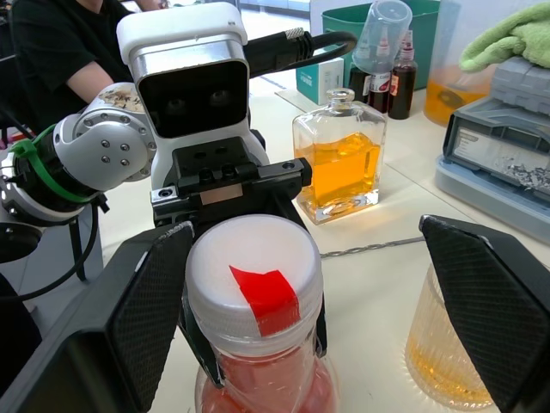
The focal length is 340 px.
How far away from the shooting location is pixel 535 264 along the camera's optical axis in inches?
2.58

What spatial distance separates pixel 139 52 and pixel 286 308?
0.10m

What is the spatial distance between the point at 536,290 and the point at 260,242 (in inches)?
2.57

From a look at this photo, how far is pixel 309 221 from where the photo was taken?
398mm

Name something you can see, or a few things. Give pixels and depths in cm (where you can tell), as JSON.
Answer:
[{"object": "square bottle", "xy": [339, 158], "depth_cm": 35.5}, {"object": "glass", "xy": [447, 345]}]

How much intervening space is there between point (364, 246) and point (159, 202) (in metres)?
0.27

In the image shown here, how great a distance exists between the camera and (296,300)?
0.08 m

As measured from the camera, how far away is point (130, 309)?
6.2 centimetres

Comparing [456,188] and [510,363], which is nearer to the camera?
[510,363]

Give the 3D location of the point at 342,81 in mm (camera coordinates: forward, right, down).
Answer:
(653, 130, -236)

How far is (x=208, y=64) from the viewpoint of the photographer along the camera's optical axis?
110 millimetres

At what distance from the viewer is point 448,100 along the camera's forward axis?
0.52 metres

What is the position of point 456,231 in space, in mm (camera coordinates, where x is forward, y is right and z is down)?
(84, 45, 7)

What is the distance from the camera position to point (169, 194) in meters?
0.15

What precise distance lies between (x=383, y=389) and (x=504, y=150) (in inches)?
10.98

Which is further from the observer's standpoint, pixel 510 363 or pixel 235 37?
pixel 235 37

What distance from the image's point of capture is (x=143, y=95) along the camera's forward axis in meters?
0.12

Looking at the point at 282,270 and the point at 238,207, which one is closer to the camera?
the point at 282,270
